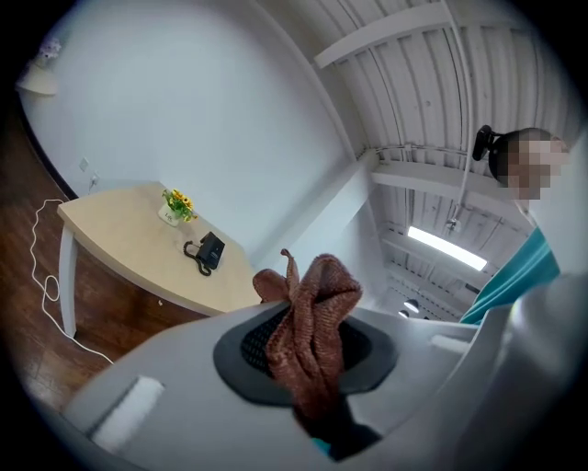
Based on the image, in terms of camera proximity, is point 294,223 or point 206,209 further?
point 294,223

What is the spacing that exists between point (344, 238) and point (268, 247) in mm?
1396

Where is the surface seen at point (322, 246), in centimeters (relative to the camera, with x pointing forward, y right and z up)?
(170.2, 33.3, -16.3)

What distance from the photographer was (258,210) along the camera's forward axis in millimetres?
1361

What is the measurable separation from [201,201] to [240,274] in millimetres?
749

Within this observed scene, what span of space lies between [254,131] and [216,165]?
459mm

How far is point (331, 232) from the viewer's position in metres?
1.687

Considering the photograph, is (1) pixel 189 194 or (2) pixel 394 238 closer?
(1) pixel 189 194

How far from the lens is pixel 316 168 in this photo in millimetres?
1522

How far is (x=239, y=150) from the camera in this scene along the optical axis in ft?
3.466

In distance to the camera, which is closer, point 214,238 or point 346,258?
point 214,238

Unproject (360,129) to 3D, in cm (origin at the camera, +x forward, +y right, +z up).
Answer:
(149.8, 86.0, 140.0)

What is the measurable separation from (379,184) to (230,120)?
2.353 m

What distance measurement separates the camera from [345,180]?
1581 millimetres

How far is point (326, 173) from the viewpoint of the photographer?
5.302ft

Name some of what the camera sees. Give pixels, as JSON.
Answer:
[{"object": "bunched brown cloth", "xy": [312, 322]}]

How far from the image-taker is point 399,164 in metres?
1.500

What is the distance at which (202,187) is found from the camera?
1.015m
